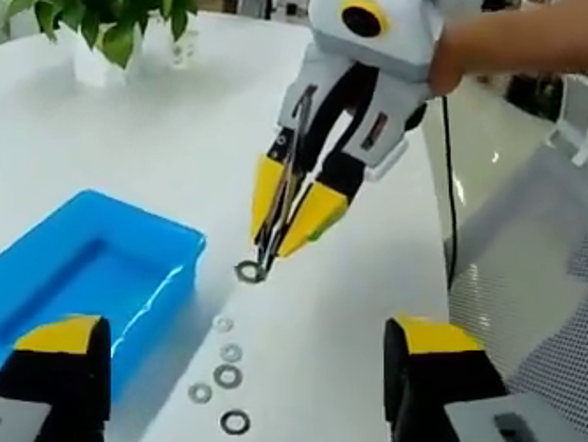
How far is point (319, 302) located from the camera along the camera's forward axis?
31.5cm

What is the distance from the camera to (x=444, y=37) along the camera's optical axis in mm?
222

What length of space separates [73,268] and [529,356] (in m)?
0.385

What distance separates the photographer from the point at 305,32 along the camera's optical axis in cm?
145.1

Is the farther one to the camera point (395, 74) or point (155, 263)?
point (155, 263)

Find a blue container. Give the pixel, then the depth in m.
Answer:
[81,279], 0.271 m

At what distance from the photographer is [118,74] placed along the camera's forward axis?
614 millimetres

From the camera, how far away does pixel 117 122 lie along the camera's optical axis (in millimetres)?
505

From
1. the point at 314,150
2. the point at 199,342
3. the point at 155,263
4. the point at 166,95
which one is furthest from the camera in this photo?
the point at 166,95

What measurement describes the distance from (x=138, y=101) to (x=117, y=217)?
0.372 m

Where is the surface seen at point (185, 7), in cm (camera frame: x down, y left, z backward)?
(-37.5, 18.7, -56.2)

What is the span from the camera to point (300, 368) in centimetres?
26.0

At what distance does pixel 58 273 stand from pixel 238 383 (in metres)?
0.169

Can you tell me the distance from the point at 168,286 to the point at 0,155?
34.9 centimetres

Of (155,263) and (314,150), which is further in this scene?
(155,263)

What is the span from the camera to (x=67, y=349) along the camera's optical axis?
0.272 ft

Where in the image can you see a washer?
(250, 272)

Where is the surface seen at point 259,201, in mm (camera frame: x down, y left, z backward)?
(-11, 20, -214)

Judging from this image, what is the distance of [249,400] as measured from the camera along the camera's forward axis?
0.758ft
